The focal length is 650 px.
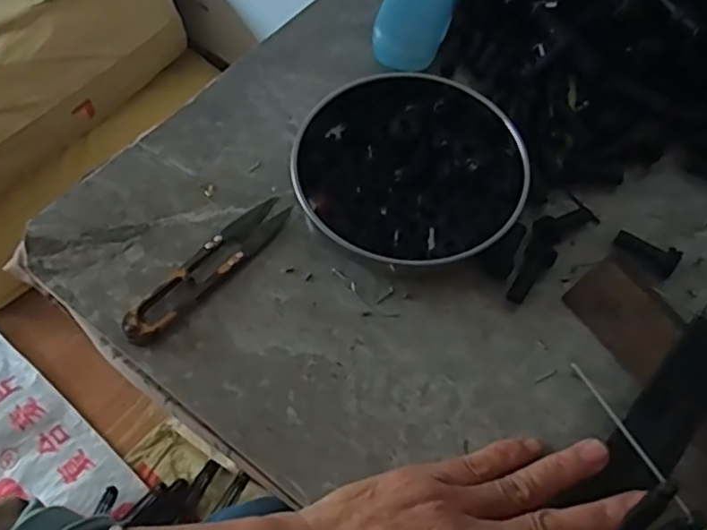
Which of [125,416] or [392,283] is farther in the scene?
[125,416]

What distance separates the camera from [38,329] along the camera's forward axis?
120.1 cm

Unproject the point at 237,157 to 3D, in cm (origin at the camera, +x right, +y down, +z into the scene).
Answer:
(-7.6, -7.1, 42.5)

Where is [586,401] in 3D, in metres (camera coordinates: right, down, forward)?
(0.125, 0.073, 0.341)

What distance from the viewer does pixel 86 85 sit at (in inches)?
44.37

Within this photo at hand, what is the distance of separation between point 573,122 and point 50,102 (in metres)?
0.932

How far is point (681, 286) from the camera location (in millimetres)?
385

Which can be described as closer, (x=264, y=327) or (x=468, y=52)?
(x=264, y=327)

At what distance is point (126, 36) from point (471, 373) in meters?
1.037

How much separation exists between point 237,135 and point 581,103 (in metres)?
0.236

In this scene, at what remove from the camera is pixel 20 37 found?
1.094m

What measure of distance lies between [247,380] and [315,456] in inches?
2.16

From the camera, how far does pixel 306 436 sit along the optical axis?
1.103ft

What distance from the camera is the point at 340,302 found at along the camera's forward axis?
372 mm

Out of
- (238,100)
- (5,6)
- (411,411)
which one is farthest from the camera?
(5,6)

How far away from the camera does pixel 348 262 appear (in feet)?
1.255

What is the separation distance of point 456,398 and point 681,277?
16.4 cm

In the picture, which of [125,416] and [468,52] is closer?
[468,52]

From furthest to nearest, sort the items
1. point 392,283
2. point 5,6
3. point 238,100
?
point 5,6 > point 238,100 > point 392,283

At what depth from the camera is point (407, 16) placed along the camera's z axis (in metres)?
0.461

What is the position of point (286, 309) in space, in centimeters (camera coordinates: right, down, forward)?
(-3.8, 2.5, 37.0)

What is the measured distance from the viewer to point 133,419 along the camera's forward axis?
1131 millimetres

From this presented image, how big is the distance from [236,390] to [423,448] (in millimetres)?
103
